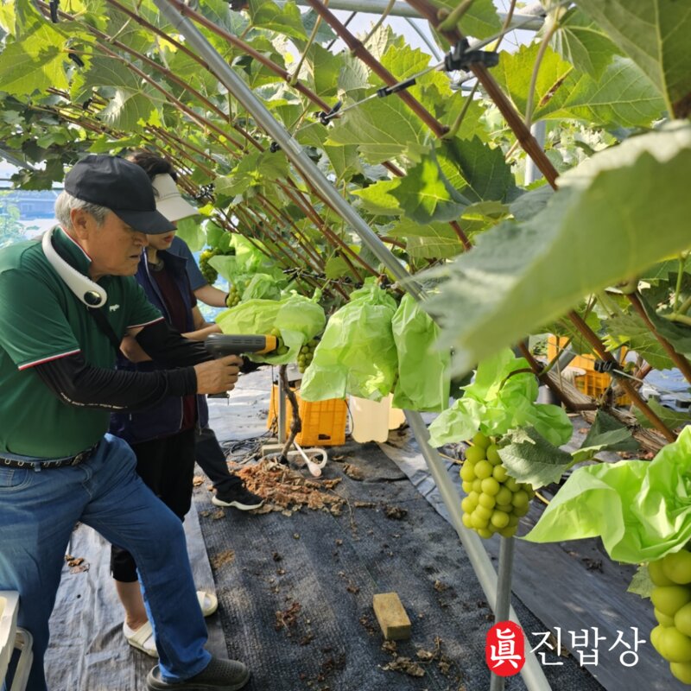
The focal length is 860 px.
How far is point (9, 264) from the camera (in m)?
1.86
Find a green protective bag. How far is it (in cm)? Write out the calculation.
Position in the image: (500, 405)
Endpoints: (429, 426), (559, 407)
Apparent span = √((559 − 429)² + (426 − 407)²) = 131 px
Actual span ≈ 21.8 cm
Distance from the camera = focal length × actual span / apparent span = 860 × 21.8 / 131 = 143.1 cm
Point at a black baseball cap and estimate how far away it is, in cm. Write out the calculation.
Position in the image: (117, 191)
Endpoints: (75, 163), (174, 228)
Apparent span = √((174 − 75)² + (228 − 163)²) = 118 px
Actual span ≈ 27.2 cm
Distance from the camera = focal length × actual span / apparent span = 860 × 27.2 / 118 = 198.2 cm
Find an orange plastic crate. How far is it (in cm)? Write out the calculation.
Position in the image: (313, 420)
Endpoints: (269, 406), (345, 429)
Apparent span = √((345 − 269)² + (429 − 406)²) = 79 px
Actual span ≈ 37.7 cm
Distance from the camera = focal length × actual span / apparent span = 860 × 37.7 / 79 = 410.4 cm
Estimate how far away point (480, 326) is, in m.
0.90
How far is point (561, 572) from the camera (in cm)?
287.2
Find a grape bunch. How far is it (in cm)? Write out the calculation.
Position in the image: (491, 491)
Endpoints: (475, 434), (503, 536)
Apparent span = √((503 − 475)² + (536 − 434)²) = 106 px
Actual span ≈ 17.7 cm
Distance from the camera = focal length × actual span / apparent span = 860 × 17.7 / 106 = 143.6 cm
